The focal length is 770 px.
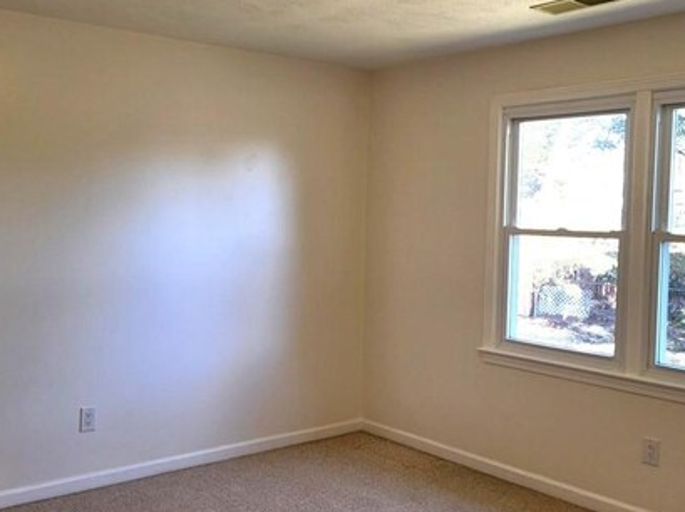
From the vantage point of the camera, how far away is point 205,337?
4262mm

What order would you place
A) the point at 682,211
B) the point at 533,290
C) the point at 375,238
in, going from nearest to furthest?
1. the point at 682,211
2. the point at 533,290
3. the point at 375,238

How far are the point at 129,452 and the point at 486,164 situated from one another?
245 centimetres

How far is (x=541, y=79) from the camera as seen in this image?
397 centimetres

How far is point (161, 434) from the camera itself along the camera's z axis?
4.11 meters

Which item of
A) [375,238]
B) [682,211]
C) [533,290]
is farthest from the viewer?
[375,238]

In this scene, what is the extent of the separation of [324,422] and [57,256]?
2003 mm

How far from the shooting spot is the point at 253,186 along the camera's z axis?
441 centimetres

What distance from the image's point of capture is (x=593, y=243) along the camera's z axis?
3.86m

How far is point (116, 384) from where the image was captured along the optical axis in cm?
393

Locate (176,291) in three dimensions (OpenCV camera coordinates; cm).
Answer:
(-90, 19, 413)

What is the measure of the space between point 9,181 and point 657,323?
306cm

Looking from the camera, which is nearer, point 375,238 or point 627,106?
point 627,106

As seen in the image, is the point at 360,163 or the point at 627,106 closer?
the point at 627,106

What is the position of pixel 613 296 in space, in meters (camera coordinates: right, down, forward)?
(1.32, 0.20, 3.76)

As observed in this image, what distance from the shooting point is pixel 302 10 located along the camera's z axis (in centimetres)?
348

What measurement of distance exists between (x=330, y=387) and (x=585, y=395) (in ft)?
5.45

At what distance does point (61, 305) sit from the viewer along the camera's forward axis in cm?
372

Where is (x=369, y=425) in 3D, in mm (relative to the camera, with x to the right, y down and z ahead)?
(172, 1099, 4979)

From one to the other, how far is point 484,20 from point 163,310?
7.20 feet

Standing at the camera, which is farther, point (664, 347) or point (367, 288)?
point (367, 288)

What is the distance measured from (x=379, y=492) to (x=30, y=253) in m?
2.08

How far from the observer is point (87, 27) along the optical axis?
3.73 meters
